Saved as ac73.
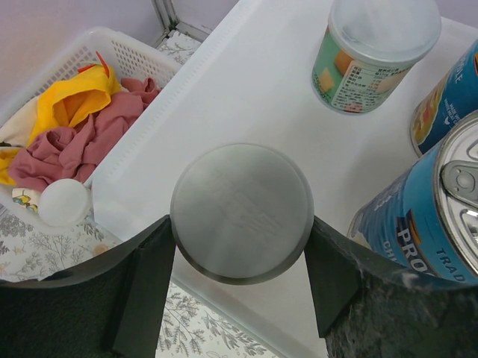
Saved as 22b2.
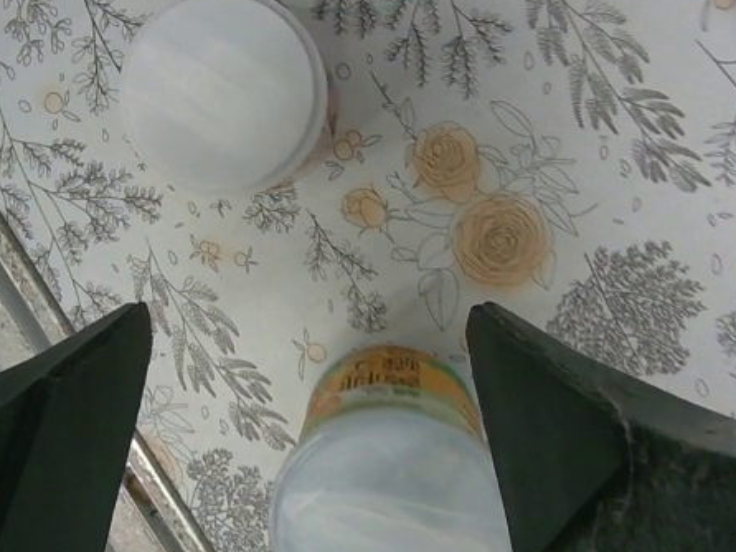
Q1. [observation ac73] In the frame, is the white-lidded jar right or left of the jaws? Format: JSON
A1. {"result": "right"}

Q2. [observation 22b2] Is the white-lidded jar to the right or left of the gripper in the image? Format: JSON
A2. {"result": "left"}

